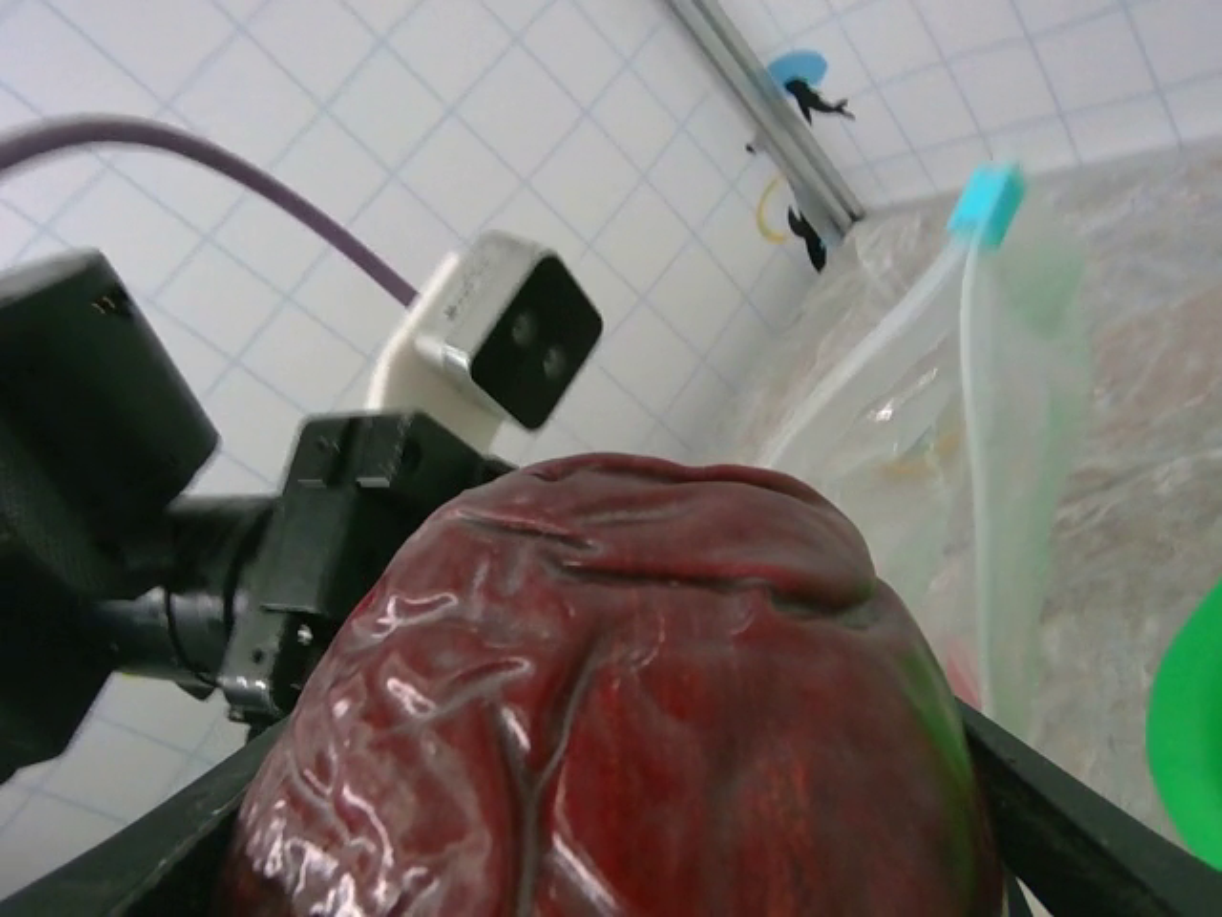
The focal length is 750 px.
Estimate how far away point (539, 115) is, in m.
0.69
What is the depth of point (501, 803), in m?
0.06
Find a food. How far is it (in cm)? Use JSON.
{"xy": [634, 686], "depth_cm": 6.5}
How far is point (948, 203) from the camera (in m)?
0.71
